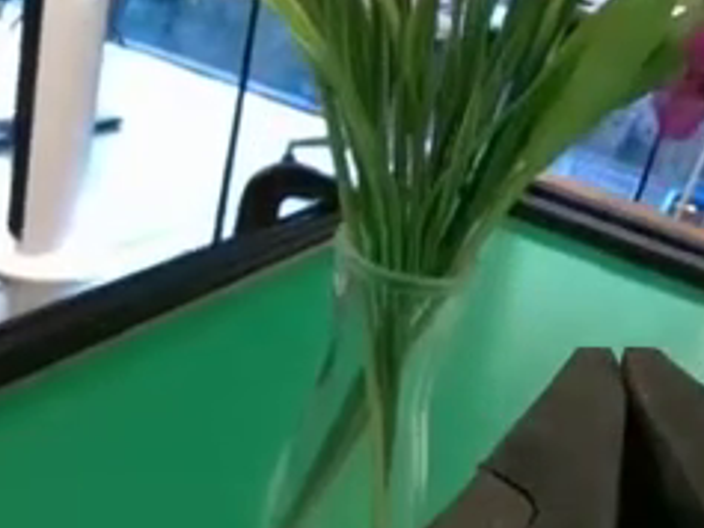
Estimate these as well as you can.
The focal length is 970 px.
Q1. Distance of point [399, 137] from the lens?
Options: 563 mm | 287 mm
A1. 287 mm

Q2. Distance of point [580, 298] from the lens?
Options: 683 mm | 314 mm | 1489 mm | 3243 mm
A2. 683 mm

Q3. Distance of point [556, 256] from the lens?
Options: 749 mm | 1504 mm
A3. 749 mm

Q4. Distance of point [46, 87] from the lens?
Options: 4055 mm | 1347 mm | 7037 mm | 2337 mm
A4. 2337 mm

Q5. Distance of point [206, 132] from the lens?
Options: 15635 mm | 7594 mm | 3688 mm
A5. 3688 mm

Q6. Distance of point [123, 105] from the lens?
Options: 6873 mm | 3786 mm | 1149 mm | 2085 mm
A6. 3786 mm

Q7. How far away from the viewer does point [479, 129] sit?
Options: 131 mm | 282 mm
A7. 282 mm

